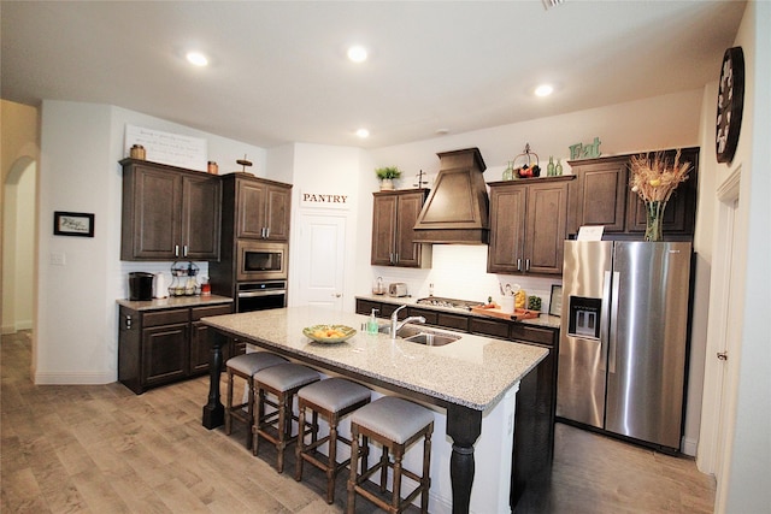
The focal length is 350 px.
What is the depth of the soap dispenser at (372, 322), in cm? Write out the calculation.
Endpoints: (371, 308), (373, 334)
True span ≈ 19.7 cm
Span in pixels = sqrt((373 - 371)^2 + (334 - 308)^2) = 26 px
Depth = focal length * true span / span in pixels = 350 * 19.7 / 26 = 265.2 cm
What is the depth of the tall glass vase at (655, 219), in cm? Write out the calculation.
Endpoints: (656, 201), (652, 241)
True span ≈ 33.6 cm
Span in pixels = sqrt((656 - 652)^2 + (241 - 201)^2) = 40 px
Depth = focal length * true span / span in pixels = 350 * 33.6 / 40 = 294.0 cm
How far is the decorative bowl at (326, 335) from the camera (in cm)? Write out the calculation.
Endpoints: (302, 332), (356, 332)
True span ≈ 35.4 cm
Span in pixels = 356 - 302 = 54 px
Depth = focal length * true span / span in pixels = 350 * 35.4 / 54 = 229.4 cm
